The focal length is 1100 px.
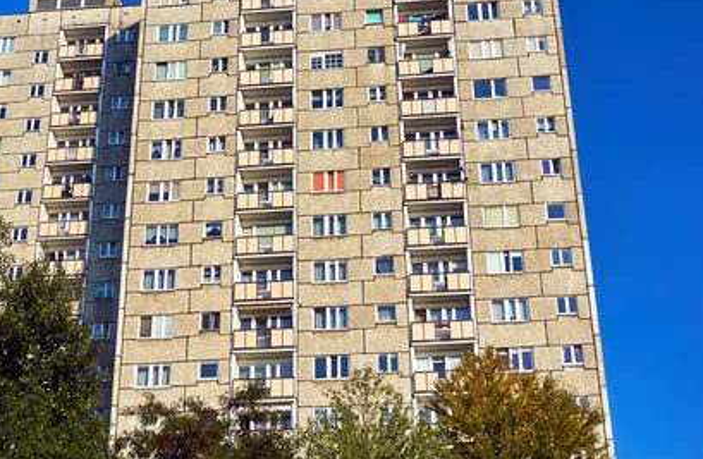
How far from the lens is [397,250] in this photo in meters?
71.6

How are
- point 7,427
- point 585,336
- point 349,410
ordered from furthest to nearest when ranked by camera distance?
1. point 585,336
2. point 349,410
3. point 7,427

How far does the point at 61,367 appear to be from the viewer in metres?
48.1

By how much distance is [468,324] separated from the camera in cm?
6905

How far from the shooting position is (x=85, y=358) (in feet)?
159

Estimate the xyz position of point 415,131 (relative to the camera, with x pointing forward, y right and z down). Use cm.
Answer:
(7729, 444, -685)

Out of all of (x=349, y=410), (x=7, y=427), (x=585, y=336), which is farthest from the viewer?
(x=585, y=336)

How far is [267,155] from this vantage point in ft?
249

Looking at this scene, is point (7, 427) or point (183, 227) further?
point (183, 227)

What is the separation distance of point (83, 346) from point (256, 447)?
30.0 feet

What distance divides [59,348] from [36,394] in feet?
14.9

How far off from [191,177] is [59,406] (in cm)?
3134

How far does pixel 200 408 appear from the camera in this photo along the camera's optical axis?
49.5 meters

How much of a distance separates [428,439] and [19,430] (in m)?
18.8

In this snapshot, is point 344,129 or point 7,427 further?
point 344,129

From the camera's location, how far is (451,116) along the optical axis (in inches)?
2996

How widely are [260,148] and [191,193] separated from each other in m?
6.00

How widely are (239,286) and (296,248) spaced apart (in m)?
4.50

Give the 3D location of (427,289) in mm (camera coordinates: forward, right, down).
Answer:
(70018, 4757, 3782)

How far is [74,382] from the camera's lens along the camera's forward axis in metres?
48.4

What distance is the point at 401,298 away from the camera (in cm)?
7004

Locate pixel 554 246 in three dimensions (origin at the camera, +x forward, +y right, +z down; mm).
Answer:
(71370, 12974, 1088)

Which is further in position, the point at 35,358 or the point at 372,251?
the point at 372,251
